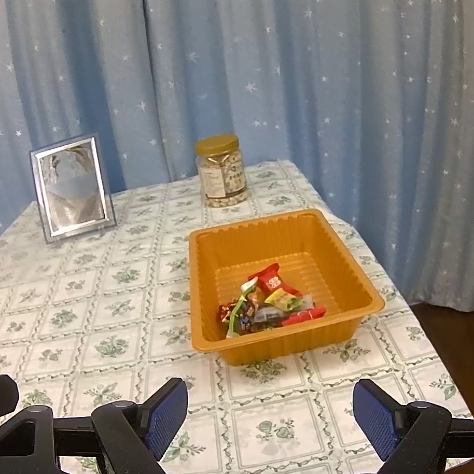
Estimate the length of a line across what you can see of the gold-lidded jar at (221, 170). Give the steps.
Real size ≈ 9.5 cm
Edge pixels: (199, 174), (244, 167)
Size in pixels = √((244 - 199)² + (174 - 167)²) = 46 px
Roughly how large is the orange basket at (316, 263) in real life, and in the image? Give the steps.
Real size ≈ 21.7 cm
Edge pixels: (190, 302), (361, 269)
Size in pixels = √((361 - 190)² + (302 - 269)²) = 174 px
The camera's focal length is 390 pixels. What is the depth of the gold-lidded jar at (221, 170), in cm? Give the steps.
Depth = focal length × real size / size in pixels = 390 × 9.5 / 46 = 80.5 cm
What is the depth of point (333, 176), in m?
1.180
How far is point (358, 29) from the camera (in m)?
0.894
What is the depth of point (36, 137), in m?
0.890
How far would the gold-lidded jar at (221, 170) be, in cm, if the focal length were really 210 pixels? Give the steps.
Depth = focal length × real size / size in pixels = 210 × 9.5 / 46 = 43.4 cm
